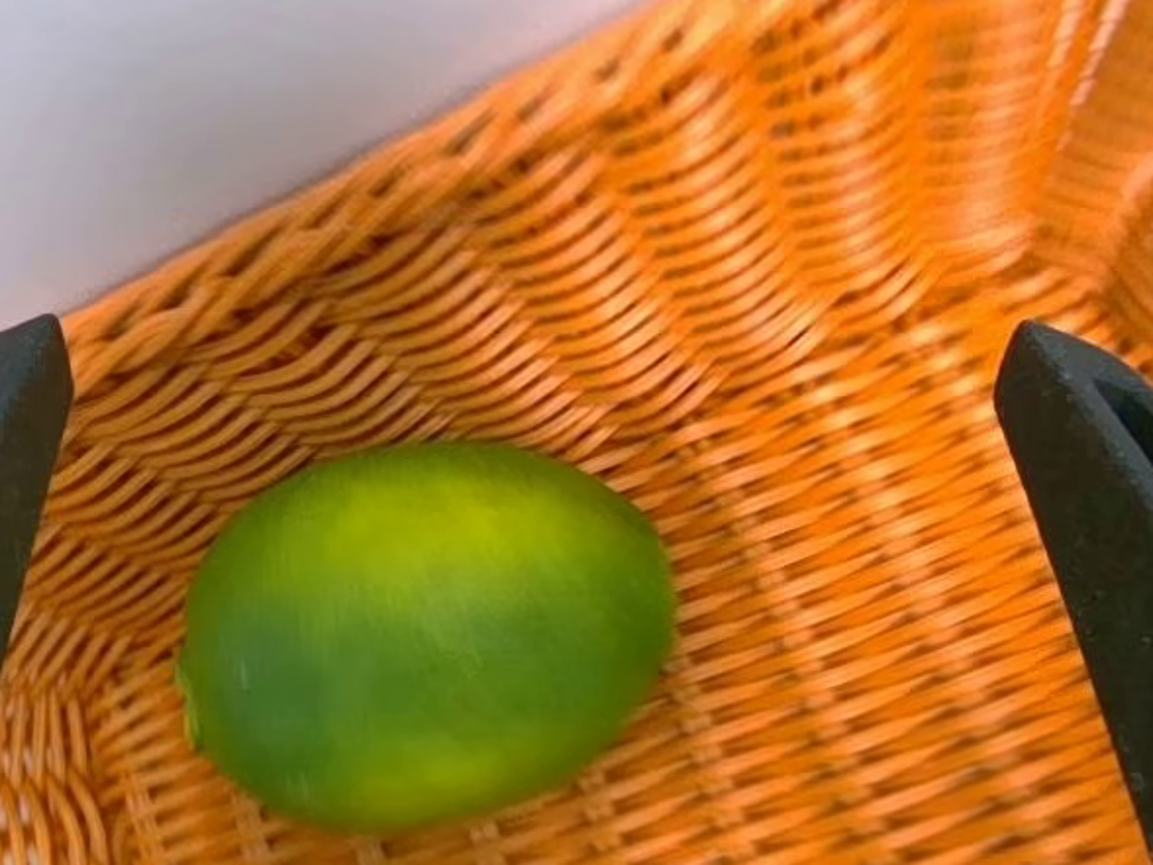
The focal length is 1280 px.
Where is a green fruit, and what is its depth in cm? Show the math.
Pixel: (430, 595)
Edge pixels: (179, 678), (673, 588)
Apparent span = √((673 − 179)² + (678 − 588)²) = 502 px
Real span ≈ 8.6 cm
Distance from the camera = focal length × real span ÷ apparent span = 1280 × 8.6 ÷ 502 = 21.9 cm
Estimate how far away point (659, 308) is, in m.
0.234
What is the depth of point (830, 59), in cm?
19.8
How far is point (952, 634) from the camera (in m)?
0.235
